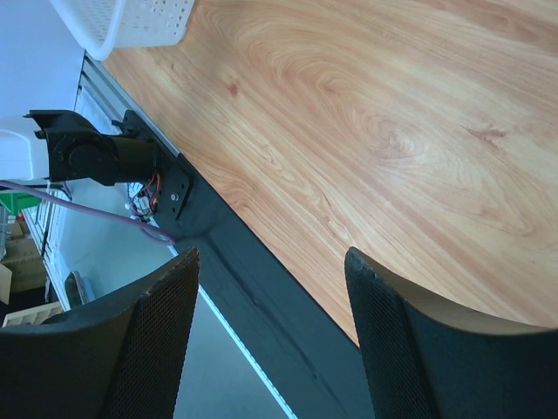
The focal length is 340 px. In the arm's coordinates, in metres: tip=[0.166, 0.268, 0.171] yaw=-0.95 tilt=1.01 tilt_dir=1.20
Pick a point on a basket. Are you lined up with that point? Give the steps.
Basket: at (119, 24)
Where the gripper would land, going straight down: (403, 222)
Gap right in the picture ≈ -0.255 m
Gap up in the picture ≈ 0.192 m
Picture right, in the arm's axes = (cos(yaw), sin(yaw)) = (cos(-0.95), sin(-0.95)) = (0.582, -0.813)
Picture up, in the arm's axes = (-sin(yaw), cos(yaw)) = (0.813, 0.582)
Move = gap right * picture right + gap up * picture up = -0.255 * (0.582, -0.813) + 0.192 * (0.813, 0.582) = (0.008, 0.319) m
Target = tip + move = (0.166, 0.268) + (0.008, 0.319) = (0.174, 0.587) m
Length of the move = sqrt(0.008^2 + 0.319^2) = 0.319 m
Lined up (within 0.02 m)? 0.319 >= 0.02, so no
